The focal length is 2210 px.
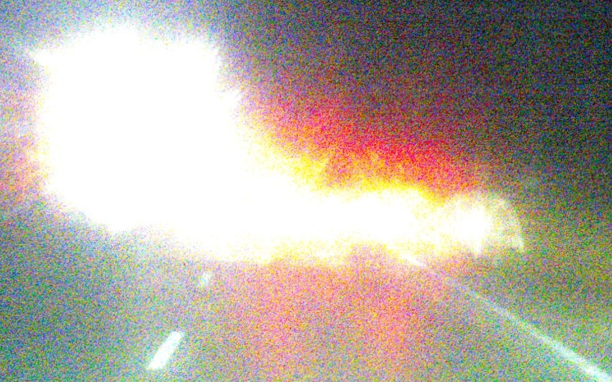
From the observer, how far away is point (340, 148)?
1193 inches

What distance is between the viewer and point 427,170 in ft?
99.1

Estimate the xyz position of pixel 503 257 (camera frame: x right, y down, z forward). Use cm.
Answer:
(333, 110, 3710)

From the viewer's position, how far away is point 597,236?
35.5 meters

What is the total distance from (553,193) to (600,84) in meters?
14.3

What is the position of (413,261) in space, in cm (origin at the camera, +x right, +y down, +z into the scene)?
(148, 96, 3031)

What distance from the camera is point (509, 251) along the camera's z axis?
36975 mm

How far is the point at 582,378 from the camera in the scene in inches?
656

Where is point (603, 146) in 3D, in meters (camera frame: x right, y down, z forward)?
(6.71, -0.99, 49.78)

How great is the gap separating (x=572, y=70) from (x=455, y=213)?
27.3 meters

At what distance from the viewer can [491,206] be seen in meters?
37.0

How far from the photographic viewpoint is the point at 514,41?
5685 cm

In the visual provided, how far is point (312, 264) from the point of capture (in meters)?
30.1

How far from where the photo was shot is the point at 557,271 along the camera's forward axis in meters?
30.6

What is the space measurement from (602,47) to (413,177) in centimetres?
2034
